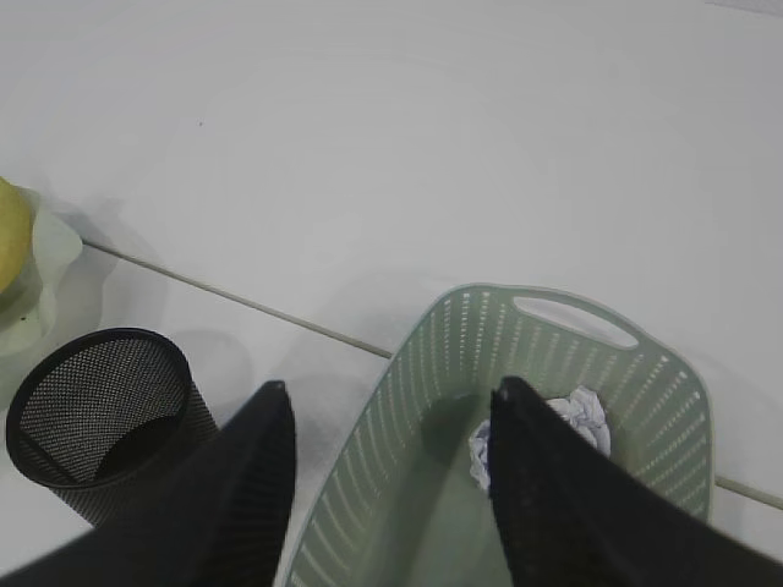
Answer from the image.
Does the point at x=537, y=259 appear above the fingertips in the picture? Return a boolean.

true

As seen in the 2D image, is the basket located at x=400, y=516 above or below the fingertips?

below

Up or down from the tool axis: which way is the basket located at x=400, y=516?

down

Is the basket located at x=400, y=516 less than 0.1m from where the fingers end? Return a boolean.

false

